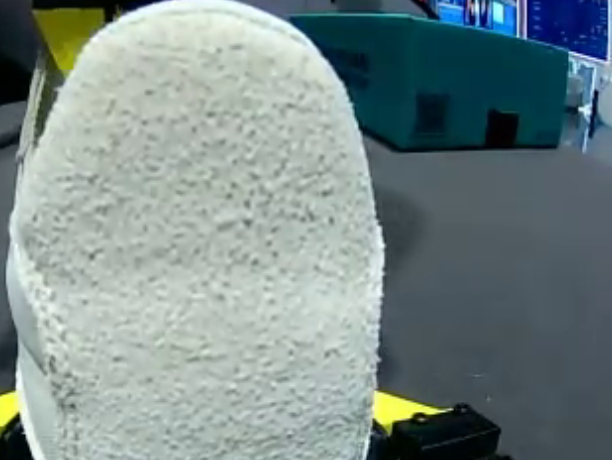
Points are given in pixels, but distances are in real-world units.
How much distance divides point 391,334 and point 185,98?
16.1cm

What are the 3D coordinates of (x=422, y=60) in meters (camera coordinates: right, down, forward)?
(0.128, -0.169, 0.397)

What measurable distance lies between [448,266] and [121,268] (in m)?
0.22

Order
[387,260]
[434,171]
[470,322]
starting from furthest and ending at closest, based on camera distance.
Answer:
[434,171] → [387,260] → [470,322]

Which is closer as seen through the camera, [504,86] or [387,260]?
[387,260]

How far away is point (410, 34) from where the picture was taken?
15.86 inches

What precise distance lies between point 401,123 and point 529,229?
0.619 ft

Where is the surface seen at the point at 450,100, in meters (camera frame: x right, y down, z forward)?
(0.165, -0.138, 0.429)

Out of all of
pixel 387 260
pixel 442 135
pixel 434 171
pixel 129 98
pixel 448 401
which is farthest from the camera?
pixel 442 135

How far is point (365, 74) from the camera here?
0.48 meters

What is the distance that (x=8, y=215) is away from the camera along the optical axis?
268mm

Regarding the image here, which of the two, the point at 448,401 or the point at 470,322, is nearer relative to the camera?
the point at 448,401

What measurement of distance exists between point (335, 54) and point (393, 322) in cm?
44.3

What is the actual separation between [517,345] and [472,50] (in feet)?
1.14

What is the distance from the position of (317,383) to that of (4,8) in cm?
276.0

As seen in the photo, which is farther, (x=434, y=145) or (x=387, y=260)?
(x=434, y=145)

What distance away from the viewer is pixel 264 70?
5.1 cm

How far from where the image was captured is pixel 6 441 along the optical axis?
0.06m

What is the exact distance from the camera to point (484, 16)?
6016 mm

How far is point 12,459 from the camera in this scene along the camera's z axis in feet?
0.21

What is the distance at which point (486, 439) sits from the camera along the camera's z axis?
0.239ft

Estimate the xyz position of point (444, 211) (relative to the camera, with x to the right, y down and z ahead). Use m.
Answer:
(0.108, -0.014, 0.311)

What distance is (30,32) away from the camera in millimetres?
1891
